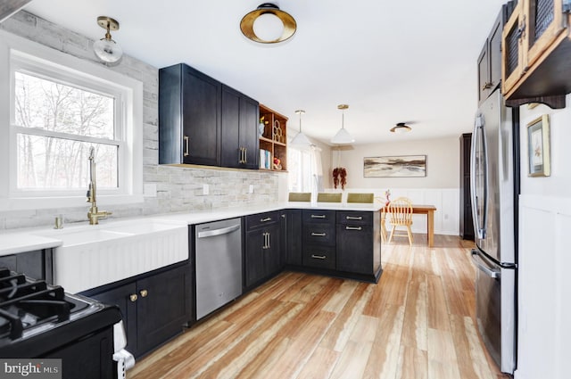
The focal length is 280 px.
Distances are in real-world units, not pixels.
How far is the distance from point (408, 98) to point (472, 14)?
178 centimetres

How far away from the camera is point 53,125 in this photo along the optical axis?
6.48 feet

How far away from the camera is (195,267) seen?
7.32 ft

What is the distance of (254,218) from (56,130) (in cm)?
179

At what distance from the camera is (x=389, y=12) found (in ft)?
5.94

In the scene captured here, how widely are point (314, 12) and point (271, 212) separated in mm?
2081

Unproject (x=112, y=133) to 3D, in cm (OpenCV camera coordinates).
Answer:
(-144, -47, 234)

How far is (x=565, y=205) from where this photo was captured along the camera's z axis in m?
1.20

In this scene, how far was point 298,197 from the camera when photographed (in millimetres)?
4711

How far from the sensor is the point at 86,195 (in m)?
2.08

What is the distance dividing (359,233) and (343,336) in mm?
1379

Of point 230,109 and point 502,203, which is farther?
point 230,109

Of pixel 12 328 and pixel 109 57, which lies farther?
pixel 109 57

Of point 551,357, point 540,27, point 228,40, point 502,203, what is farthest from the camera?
point 228,40

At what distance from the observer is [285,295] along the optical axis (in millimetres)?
2898

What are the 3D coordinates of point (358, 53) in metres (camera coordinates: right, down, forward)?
(0.61, -1.15, 2.36)

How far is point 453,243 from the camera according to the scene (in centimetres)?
537

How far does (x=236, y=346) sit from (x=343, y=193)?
5990 mm

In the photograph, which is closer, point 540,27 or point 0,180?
point 540,27

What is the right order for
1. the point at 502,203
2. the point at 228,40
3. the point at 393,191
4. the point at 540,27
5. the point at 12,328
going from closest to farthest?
the point at 12,328 → the point at 540,27 → the point at 502,203 → the point at 228,40 → the point at 393,191

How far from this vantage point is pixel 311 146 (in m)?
5.96

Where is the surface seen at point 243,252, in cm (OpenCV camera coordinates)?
(-42, 63, 280)

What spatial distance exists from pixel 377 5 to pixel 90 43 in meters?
2.08
